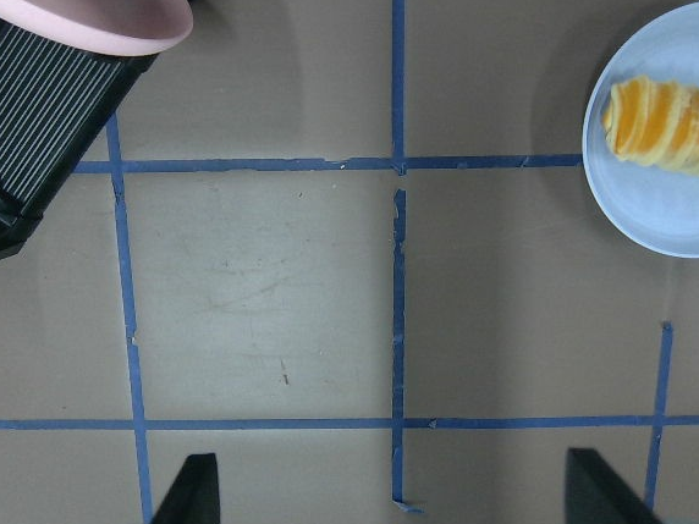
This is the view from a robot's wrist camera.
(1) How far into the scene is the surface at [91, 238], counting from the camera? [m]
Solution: 0.501 metres
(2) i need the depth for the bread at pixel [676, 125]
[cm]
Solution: 44.8 centimetres
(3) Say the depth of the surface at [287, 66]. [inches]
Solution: 18.2 inches
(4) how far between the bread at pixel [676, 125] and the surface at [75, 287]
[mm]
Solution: 525 millimetres
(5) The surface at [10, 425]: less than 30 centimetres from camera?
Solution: nope
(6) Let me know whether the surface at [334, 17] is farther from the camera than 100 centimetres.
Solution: nope
